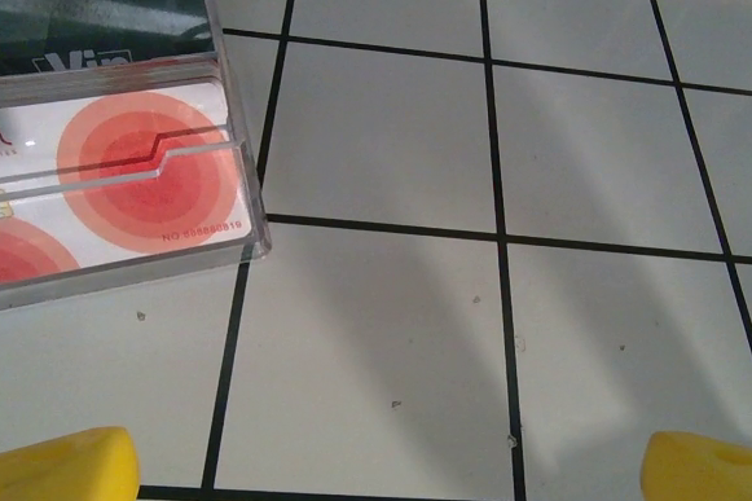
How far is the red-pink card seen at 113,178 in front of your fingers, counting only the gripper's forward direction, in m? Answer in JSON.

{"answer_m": 0.081}

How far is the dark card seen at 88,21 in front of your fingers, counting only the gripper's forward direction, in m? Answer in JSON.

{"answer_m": 0.114}

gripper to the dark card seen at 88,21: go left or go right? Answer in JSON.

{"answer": "left"}

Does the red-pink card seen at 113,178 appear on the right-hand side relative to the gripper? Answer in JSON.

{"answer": false}

